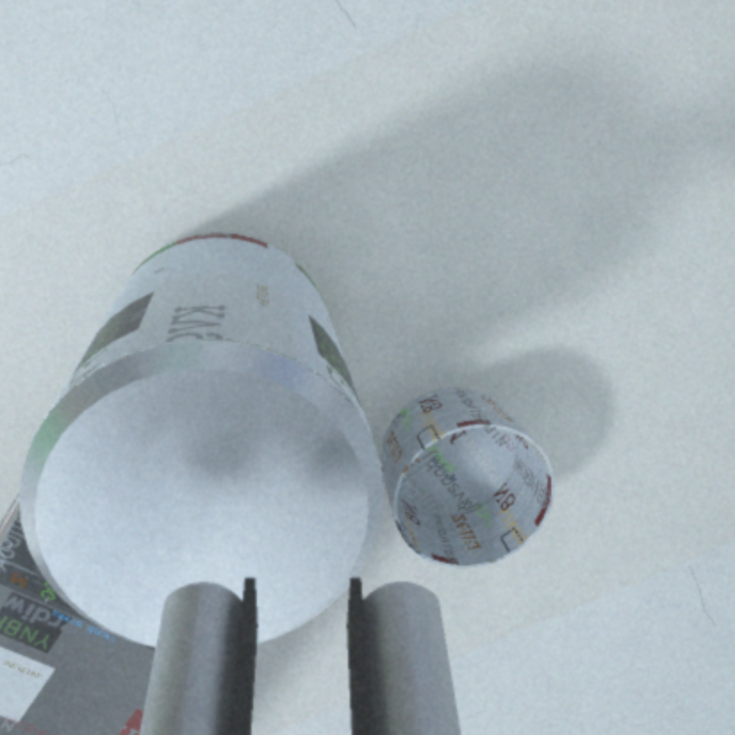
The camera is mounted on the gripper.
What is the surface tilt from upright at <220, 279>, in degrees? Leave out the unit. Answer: 0
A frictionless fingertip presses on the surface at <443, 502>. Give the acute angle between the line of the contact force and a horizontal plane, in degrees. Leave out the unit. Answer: 90
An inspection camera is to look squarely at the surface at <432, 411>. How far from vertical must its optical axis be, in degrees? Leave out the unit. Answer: 86
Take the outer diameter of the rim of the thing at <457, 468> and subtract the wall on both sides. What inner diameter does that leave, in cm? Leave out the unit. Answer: 5.4
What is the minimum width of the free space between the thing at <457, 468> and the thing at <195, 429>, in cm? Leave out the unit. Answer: 3.2
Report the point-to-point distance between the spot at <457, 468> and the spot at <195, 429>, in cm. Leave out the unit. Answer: 15.6
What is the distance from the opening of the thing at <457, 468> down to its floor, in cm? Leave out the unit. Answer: 2.9
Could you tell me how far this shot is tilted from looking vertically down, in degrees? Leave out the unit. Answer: 24
